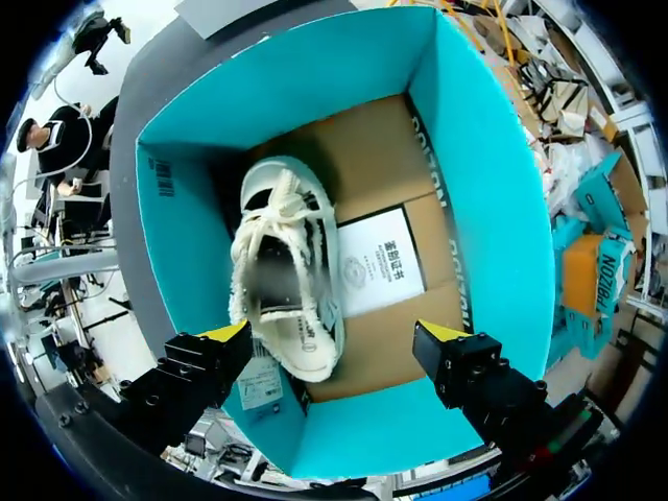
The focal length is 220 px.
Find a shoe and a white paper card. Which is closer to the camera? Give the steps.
Shoe: at (286, 244), depth ≈ 20.5 cm
White paper card: at (381, 276), depth ≈ 26.2 cm
Comparison: 20.5 < 26.2
Closer: shoe
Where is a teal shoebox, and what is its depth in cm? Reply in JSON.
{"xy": [311, 72], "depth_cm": 15.2}
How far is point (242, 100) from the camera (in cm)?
15.8
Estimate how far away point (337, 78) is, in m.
0.17
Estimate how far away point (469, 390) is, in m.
0.05
